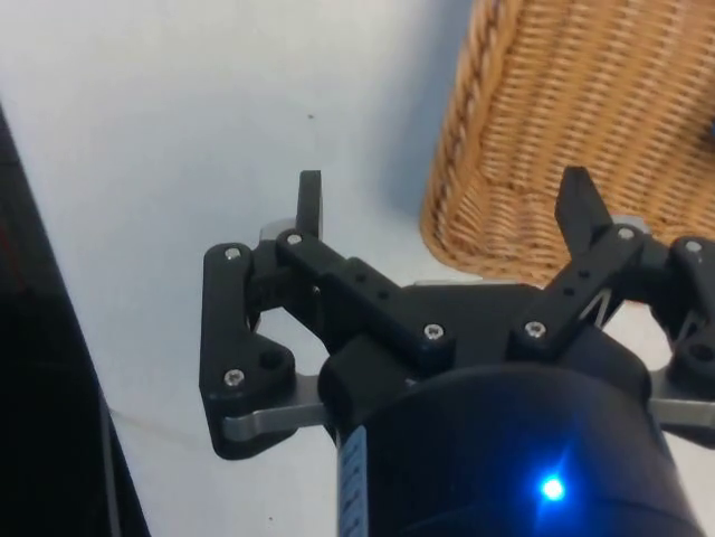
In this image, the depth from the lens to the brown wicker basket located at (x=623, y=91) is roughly 36.2 centimeters.
